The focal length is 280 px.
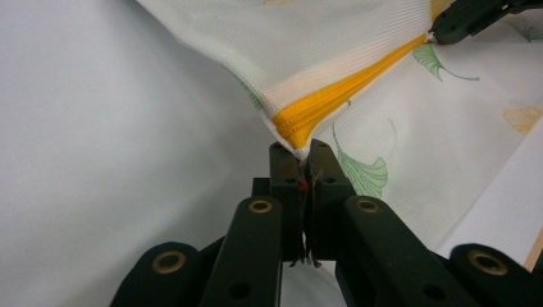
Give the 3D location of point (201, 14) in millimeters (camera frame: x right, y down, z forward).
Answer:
(-41, -82, 163)

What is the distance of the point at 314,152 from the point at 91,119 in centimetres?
10.7

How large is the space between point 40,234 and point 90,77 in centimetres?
7.7

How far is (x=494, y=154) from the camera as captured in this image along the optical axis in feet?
0.629

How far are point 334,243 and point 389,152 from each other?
103 millimetres

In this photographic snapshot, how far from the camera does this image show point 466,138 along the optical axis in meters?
0.191

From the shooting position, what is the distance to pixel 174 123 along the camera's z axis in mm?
140

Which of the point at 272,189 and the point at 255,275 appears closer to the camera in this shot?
the point at 255,275

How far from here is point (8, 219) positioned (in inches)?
4.24

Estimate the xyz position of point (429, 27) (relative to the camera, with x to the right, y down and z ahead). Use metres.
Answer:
(0.127, -0.101, 0.221)

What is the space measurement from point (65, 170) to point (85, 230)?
0.028 m

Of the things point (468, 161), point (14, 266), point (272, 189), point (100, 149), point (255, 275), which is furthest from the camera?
point (468, 161)

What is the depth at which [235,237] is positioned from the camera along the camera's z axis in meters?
0.062

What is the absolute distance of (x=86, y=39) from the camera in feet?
0.486

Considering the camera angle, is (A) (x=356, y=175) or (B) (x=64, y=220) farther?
(A) (x=356, y=175)

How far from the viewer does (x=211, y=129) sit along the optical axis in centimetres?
14.4

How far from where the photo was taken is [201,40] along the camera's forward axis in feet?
0.439
